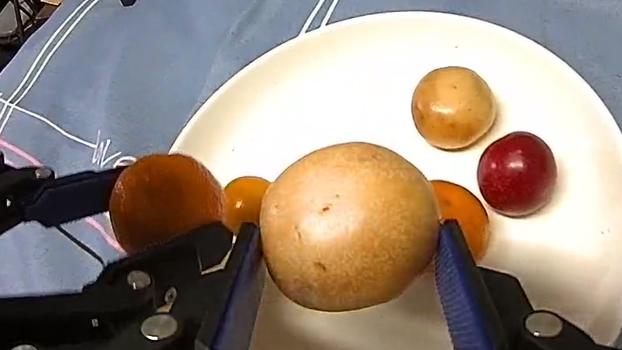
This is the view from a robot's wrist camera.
When shrinking the frame from the right edge only, which survives the crop longest, the small red fruit at (518,163) or the tan round fruit at (349,221)?
The tan round fruit
If the image were rotated 90 degrees counterclockwise, would the small red fruit at (518,163) be below or above the tan round fruit at (349,221)?
Above
A rangefinder aimed at the small red fruit at (518,163) accidentally measured the tan round fruit at (349,221) instead. Is the resulting reading for the small red fruit at (518,163) too low or too high?
Too low
Assuming they are the same real size, which would fill more of this camera's frame, the small red fruit at (518,163) or the tan round fruit at (349,221)?
The tan round fruit
